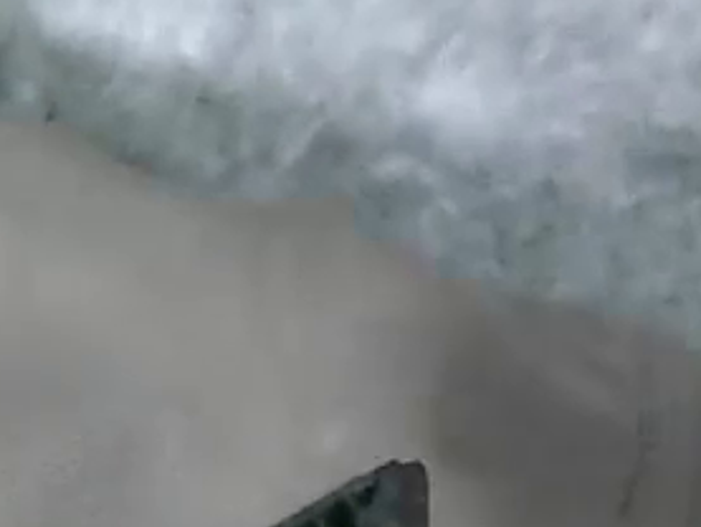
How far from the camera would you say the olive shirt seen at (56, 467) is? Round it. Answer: Approximately 16 cm
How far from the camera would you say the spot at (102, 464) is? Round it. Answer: Approximately 16 cm
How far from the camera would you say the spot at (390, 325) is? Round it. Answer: Approximately 16 cm
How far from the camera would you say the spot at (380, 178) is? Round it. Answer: Approximately 15 cm
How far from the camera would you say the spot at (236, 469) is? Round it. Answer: Approximately 16 cm
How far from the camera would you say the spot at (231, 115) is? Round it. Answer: Approximately 15 cm
